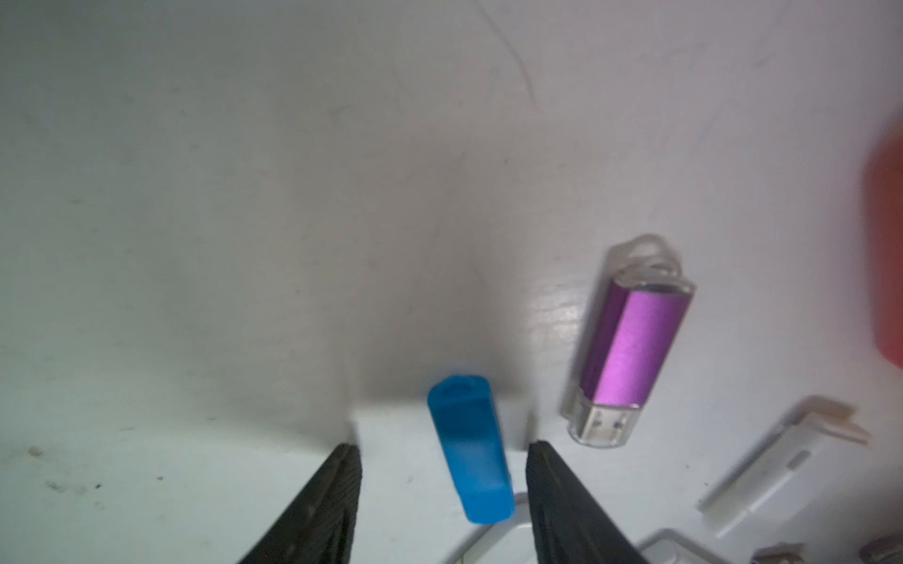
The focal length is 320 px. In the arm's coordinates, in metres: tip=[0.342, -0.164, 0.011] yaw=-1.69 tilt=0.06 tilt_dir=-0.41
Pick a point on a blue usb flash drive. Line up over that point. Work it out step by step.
Blue usb flash drive: at (469, 450)
Spot straight below the gripper: (448, 457)
Gap right in the picture ≈ 0.005 m
Gap up in the picture ≈ 0.007 m
Picture right, in the arm's axes = (cos(yaw), sin(yaw)) = (cos(-1.69), sin(-1.69)) = (-0.119, -0.993)
Picture up, in the arm's axes = (-sin(yaw), cos(yaw)) = (0.993, -0.119)
Move = gap right * picture right + gap up * picture up = 0.005 * (-0.119, -0.993) + 0.007 * (0.993, -0.119) = (0.006, -0.006) m
New position = tip + move = (0.342, -0.164) + (0.006, -0.006) = (0.348, -0.170) m
Length of the move = sqrt(0.006^2 + (-0.006)^2) = 0.008 m
Lined up to begin with (within 0.02 m)? 0.008 < 0.02, so yes
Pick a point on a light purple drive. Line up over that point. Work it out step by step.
Light purple drive: at (631, 341)
Spot straight below the gripper: (448, 457)
Gap right in the picture ≈ 0.043 m
Gap up in the picture ≈ 0.041 m
Picture right, in the arm's axes = (cos(yaw), sin(yaw)) = (cos(-1.69), sin(-1.69)) = (-0.119, -0.993)
Picture up, in the arm's axes = (-sin(yaw), cos(yaw)) = (0.993, -0.119)
Move = gap right * picture right + gap up * picture up = 0.043 * (-0.119, -0.993) + 0.041 * (0.993, -0.119) = (0.036, -0.048) m
New position = tip + move = (0.342, -0.164) + (0.036, -0.048) = (0.378, -0.212) m
Length of the move = sqrt(0.036^2 + (-0.048)^2) = 0.060 m
Lined up to begin with (within 0.02 m)? 0.060 >= 0.02, so no
